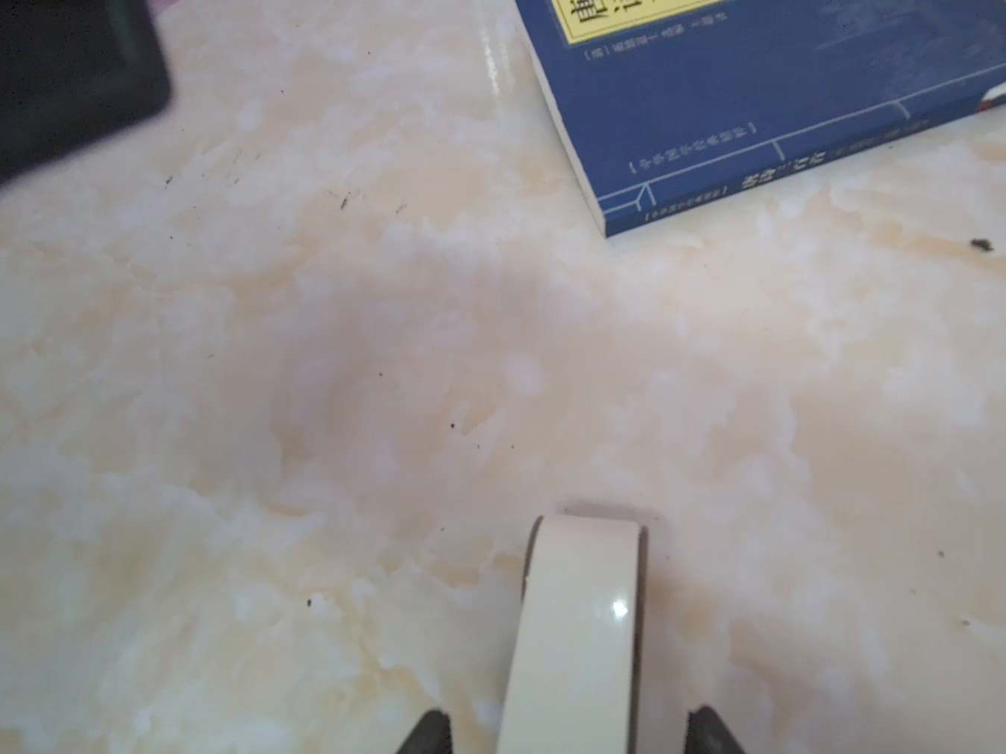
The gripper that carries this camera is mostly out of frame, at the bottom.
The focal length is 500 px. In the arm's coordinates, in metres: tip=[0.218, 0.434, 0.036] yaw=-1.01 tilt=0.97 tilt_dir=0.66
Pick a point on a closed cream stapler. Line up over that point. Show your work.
Closed cream stapler: pixel (580, 592)
Going straight down, the gripper lands at: (557, 737)
Gap right in the picture ≈ 0.005 m
Gap up in the picture ≈ 0.025 m
Picture right, in the arm's axes = (cos(yaw), sin(yaw)) = (cos(-1.01), sin(-1.01)) = (0.532, -0.847)
Picture up, in the arm's axes = (-sin(yaw), cos(yaw)) = (0.847, 0.532)
Move = gap right × picture right + gap up × picture up = 0.005 × (0.532, -0.847) + 0.025 × (0.847, 0.532) = (0.024, 0.009) m
Target = tip + move = (0.218, 0.434) + (0.024, 0.009) = (0.242, 0.443) m
Distance to move = √(0.024² + 0.009²) = 0.026 m
Lined up before moving (within 0.02 m)? 0.026 ≥ 0.02, so no
